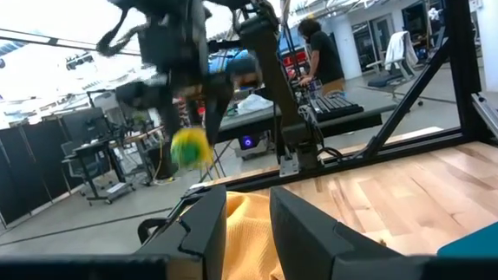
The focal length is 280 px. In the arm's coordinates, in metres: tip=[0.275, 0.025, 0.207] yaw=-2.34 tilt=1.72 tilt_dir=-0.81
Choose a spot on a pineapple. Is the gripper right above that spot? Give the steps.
Pineapple: pixel (190, 147)
Where the gripper would land: below the picture
Error right in the picture ≈ -0.056 m
Error up in the picture ≈ 0.234 m
Picture right, in the arm's axes = (cos(yaw), sin(yaw)) = (cos(-2.34), sin(-2.34)) = (-0.696, -0.718)
Picture up, in the arm's axes = (-sin(yaw), cos(yaw)) = (0.718, -0.696)
Move = error right × picture right + error up × picture up = -0.056 × (-0.696, -0.718) + 0.234 × (0.718, -0.696) = (0.207, -0.123) m
Goal = tip + move = (0.275, 0.025) + (0.207, -0.123) = (0.482, -0.098) m
Length of the move = √(0.207² + (-0.123)²) = 0.241 m
Lined up (within 0.02 m)? 0.241 ≥ 0.02, so no
